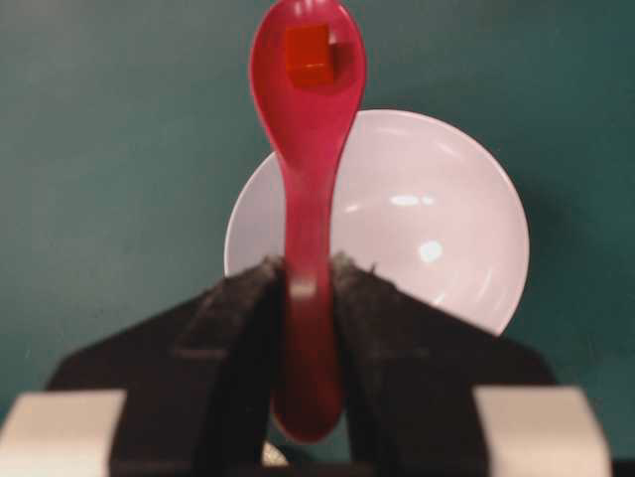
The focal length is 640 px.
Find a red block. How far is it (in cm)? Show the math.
Position in the image: (308, 55)
Endpoints: (307, 25), (311, 89)
Span in pixels = √((311 − 307)² + (89 − 25)²) = 64 px
Real span ≈ 1.6 cm
Depth = focal length × real span ÷ span in pixels = 640 × 1.6 ÷ 64 = 16.0 cm
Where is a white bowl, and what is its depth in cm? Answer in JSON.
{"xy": [438, 225], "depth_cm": 36.6}
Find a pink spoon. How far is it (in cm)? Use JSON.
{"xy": [308, 189], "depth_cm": 16.4}
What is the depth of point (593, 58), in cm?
39.8
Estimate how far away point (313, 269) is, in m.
0.158
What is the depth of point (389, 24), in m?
0.440
